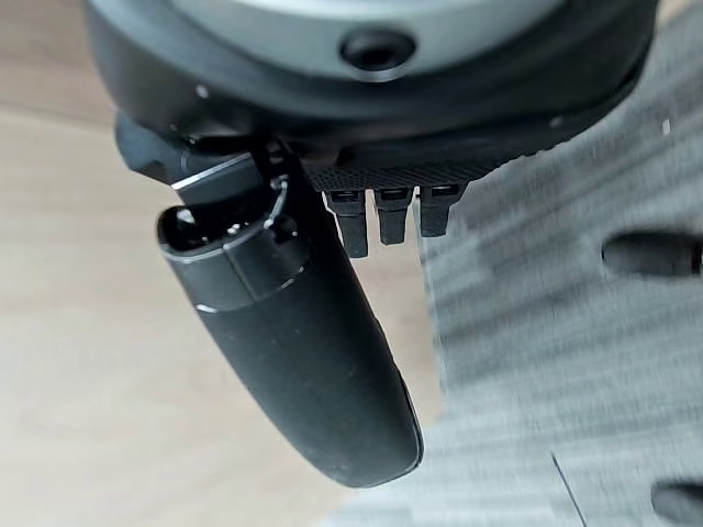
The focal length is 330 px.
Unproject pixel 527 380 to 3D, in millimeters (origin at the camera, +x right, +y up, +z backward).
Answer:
(315, -188, -593)

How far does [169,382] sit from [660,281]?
2.062 feet

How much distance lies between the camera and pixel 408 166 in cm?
6.9

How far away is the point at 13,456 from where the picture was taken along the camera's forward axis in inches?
8.11

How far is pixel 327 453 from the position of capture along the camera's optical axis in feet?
0.240

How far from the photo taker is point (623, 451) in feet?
1.692

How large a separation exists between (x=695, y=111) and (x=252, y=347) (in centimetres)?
64.7

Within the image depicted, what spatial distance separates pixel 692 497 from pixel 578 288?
13.18 inches

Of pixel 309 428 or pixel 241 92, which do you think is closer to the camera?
pixel 241 92

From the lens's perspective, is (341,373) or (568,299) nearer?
(341,373)

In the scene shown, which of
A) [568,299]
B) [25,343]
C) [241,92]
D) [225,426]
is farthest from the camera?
[568,299]

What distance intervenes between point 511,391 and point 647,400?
0.627 ft

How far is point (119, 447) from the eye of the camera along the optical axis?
24.9cm

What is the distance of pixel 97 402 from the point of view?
0.245 meters

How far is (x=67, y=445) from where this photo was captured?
227mm

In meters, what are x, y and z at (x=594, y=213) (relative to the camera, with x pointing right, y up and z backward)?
(0.375, 0.094, -0.513)

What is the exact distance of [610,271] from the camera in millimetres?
507

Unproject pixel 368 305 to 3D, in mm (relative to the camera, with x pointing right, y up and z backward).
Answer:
(4, -7, -70)

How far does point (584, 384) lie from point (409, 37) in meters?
0.657

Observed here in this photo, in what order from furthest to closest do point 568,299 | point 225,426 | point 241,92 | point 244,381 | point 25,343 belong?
1. point 568,299
2. point 225,426
3. point 25,343
4. point 244,381
5. point 241,92

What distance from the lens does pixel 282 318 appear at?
0.056m

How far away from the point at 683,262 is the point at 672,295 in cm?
4.8

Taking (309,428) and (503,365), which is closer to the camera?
(309,428)
